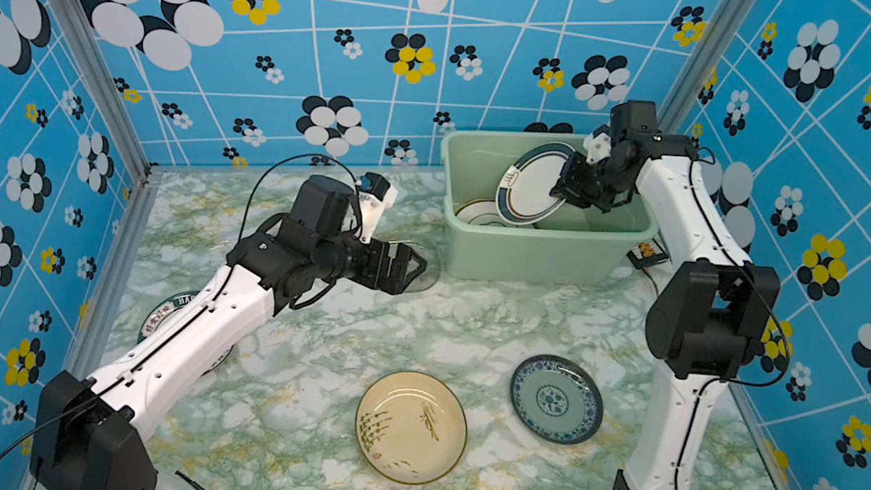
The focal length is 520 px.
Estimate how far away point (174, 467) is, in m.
0.820
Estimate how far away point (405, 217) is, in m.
1.142
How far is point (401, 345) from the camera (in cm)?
94.7
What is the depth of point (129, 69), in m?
1.058
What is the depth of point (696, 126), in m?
1.068
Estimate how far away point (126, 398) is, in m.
0.433
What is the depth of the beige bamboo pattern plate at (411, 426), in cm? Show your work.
Real size ≈ 17.8 cm
Opposite edges: (385, 478), (437, 375)
Size in the image = √((437 − 385)² + (478 − 375)²) = 115 px
Distance from the camera = focal length × real size / size in the image = 520 × 17.8 / 115 = 80.5 cm
